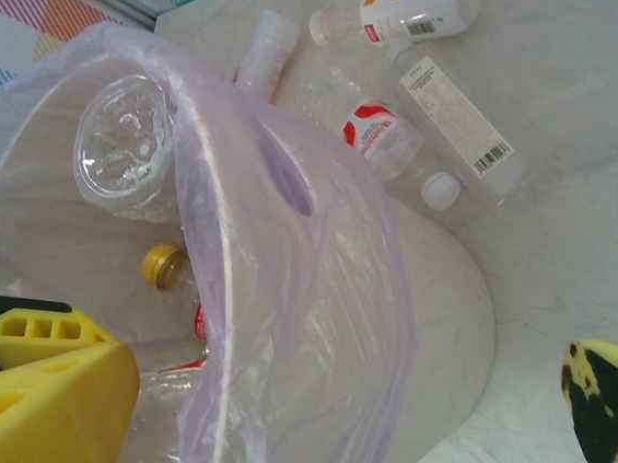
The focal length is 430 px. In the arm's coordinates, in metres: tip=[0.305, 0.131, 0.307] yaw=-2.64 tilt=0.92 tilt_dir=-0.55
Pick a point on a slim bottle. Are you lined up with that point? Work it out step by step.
Slim bottle: pixel (474, 142)
Going straight down, the gripper lands at: (559, 340)
Gap right in the picture ≈ -0.031 m
Gap up in the picture ≈ 0.151 m
Picture right, in the arm's axes = (cos(yaw), sin(yaw)) = (cos(-2.64), sin(-2.64)) = (-0.877, -0.481)
Picture up, in the arm's axes = (-sin(yaw), cos(yaw)) = (0.481, -0.877)
Move = gap right × picture right + gap up × picture up = -0.031 × (-0.877, -0.481) + 0.151 × (0.481, -0.877) = (0.100, -0.118) m
New position = tip + move = (0.305, 0.131) + (0.100, -0.118) = (0.405, 0.013) m
Distance to move = √(0.100² + (-0.118)²) = 0.155 m
Lined up (within 0.02 m)? 0.155 ≥ 0.02, so no
